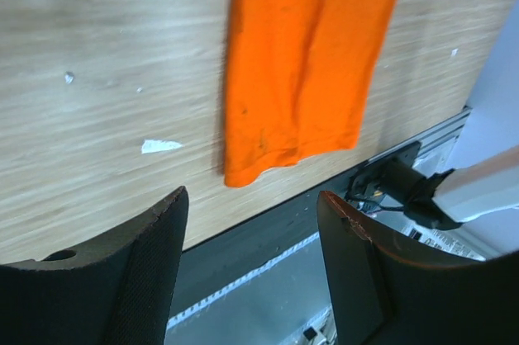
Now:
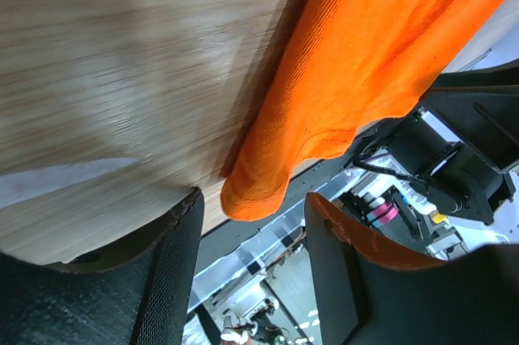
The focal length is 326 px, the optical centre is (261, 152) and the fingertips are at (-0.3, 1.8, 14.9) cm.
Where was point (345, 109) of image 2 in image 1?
[284, 136]
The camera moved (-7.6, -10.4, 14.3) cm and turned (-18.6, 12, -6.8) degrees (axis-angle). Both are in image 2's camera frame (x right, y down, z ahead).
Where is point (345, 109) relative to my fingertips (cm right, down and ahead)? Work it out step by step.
In image 1: (284, 136)
Lens distortion: small
Corrected for the turn = (284, 136) rotated by (18.6, -12, 6.8) degrees = (223, 22)
Parallax in x = 223 − 345 = -122 px
Pixels from centre = 223 − 261 = -38 px
Depth = (focal length × move right − pixels from centre × move ahead) ÷ parallax = (326 × (-7.6) − (-38) × 14.3) ÷ (-122) = (-2477.6 − (-543.4)) ÷ (-122) = -1934.2 ÷ (-122) = 15.9 cm
Right of the camera = (x − centre x) × depth ÷ focal length = (345 − 261) × 15.9 ÷ 326 = 4.1 cm
Down from the camera = (y − centre y) × depth ÷ focal length = (109 − 152) × 15.9 ÷ 326 = -2.1 cm
Offset = (right, down, depth) − fingertips = (4.1, -2.1, 15.9) − (-0.3, 1.8, 14.9) = (4.4, -3.9, 1.0) cm
Would the fingertips close on that exact spot? no
